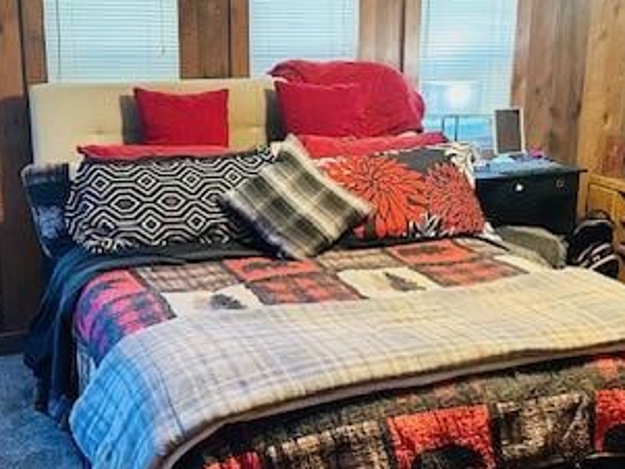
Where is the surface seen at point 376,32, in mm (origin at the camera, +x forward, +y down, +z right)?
(4382, -938, 298)

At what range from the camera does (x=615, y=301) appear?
253 centimetres

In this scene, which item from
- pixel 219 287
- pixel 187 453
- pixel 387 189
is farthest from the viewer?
pixel 387 189

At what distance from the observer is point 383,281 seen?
9.55 feet

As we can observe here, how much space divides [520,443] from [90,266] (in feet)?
4.94

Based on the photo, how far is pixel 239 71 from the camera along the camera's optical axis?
4175mm

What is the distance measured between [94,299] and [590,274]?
4.82 ft

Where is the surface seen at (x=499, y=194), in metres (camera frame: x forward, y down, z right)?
(4.23, -0.18, 0.83)

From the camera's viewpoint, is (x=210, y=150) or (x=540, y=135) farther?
(x=540, y=135)

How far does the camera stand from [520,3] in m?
4.62

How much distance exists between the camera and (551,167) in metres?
4.38

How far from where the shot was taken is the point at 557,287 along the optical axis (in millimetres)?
2667

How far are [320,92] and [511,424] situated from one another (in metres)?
1.96

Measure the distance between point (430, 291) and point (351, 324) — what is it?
1.39 feet

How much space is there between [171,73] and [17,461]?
177 centimetres

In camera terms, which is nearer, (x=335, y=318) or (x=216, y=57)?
(x=335, y=318)

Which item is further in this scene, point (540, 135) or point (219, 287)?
point (540, 135)

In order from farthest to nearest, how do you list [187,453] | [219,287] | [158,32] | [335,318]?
[158,32] > [219,287] > [335,318] > [187,453]

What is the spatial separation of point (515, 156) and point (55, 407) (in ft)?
8.22

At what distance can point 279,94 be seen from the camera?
3.87 metres

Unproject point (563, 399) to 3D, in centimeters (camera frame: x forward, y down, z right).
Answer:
(225, 39, 60)

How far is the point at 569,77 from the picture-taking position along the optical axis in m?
4.81

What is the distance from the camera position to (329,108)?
381 centimetres
